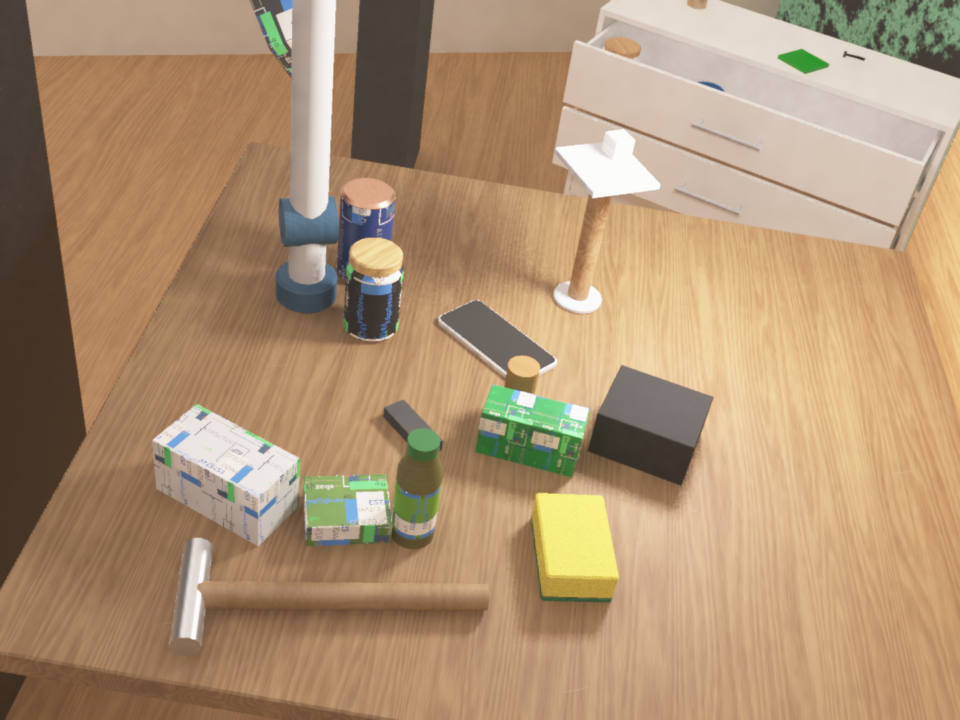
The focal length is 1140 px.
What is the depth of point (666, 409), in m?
1.224
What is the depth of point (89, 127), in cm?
341.0
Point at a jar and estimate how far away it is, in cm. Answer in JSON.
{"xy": [373, 289], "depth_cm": 128.3}
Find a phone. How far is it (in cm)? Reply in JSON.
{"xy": [492, 337], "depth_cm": 136.2}
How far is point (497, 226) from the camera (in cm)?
156.1
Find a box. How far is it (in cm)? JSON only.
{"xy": [531, 430], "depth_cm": 118.2}
